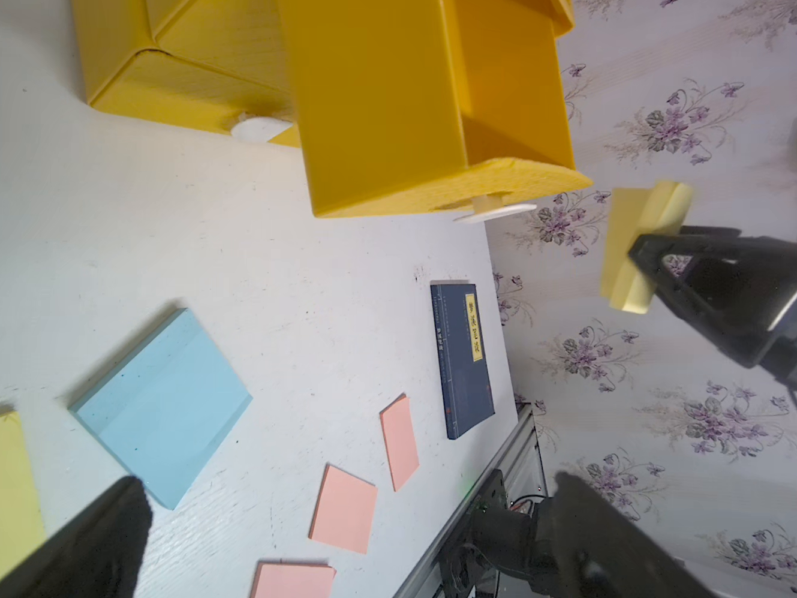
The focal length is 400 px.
After a 8 in push forward along its pointing axis, is the end effector still shy of the bent pink sticky note @ <396, 416>?
A. No B. Yes
-> B.
Must the jaws be moved left so they line up with the bent pink sticky note @ <396, 416>?
A. Yes B. No
-> B.
